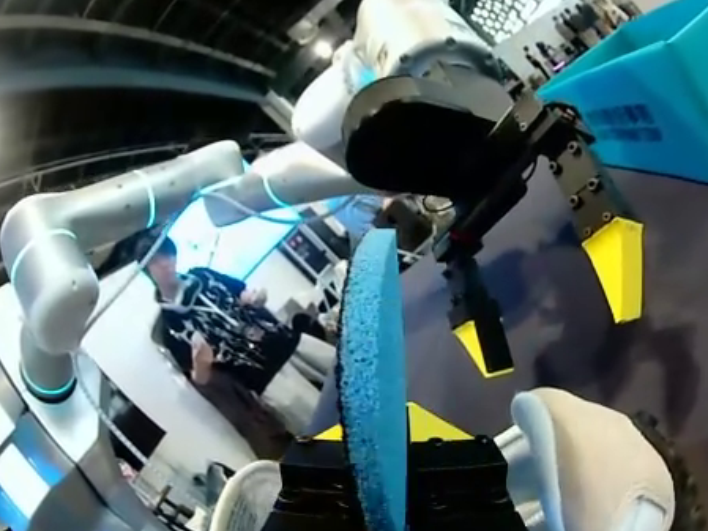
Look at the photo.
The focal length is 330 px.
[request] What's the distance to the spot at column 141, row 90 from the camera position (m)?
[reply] The camera is 3.619 meters from the spot at column 141, row 90.
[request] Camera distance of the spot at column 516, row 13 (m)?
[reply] About 4.486 meters.
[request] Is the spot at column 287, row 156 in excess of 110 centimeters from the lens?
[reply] no
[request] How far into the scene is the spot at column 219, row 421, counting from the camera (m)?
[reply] 2.644 meters, roughly.
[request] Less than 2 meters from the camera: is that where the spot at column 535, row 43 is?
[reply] no
